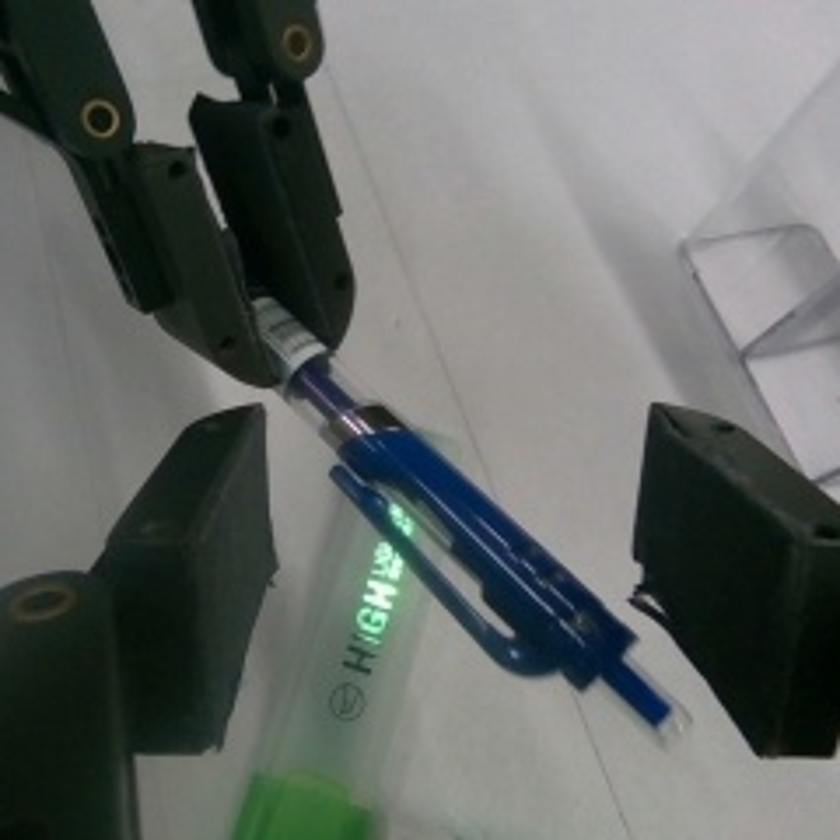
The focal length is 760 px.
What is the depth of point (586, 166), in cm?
24.6
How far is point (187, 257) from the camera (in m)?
0.110
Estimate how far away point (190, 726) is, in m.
0.071
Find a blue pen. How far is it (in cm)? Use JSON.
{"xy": [572, 638], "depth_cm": 10.1}
